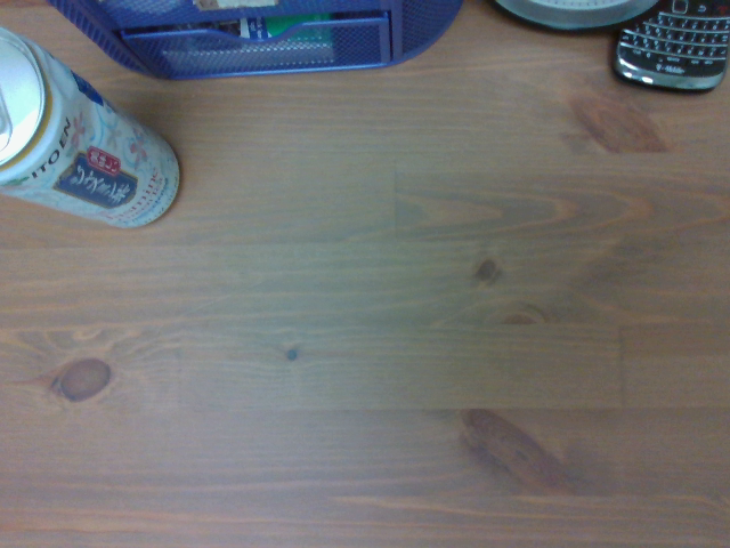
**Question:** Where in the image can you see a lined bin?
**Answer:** The camera can't see the lined bin from here.

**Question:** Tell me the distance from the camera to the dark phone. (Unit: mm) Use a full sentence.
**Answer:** The estimated depth of the dark phone from the camera is 361 millimeters.

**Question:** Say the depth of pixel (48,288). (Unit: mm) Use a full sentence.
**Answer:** Pixel (48,288) lies at roughly 378 millimeters from the camera.

